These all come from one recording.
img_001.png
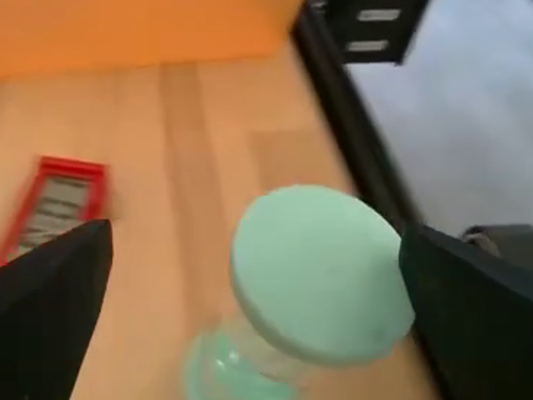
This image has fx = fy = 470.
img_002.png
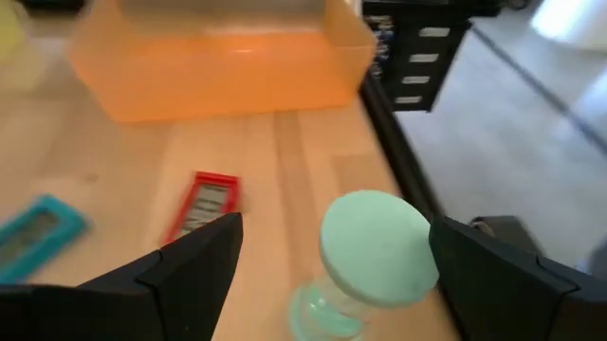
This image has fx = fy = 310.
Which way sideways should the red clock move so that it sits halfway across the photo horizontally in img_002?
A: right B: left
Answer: A
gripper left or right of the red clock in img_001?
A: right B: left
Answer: A
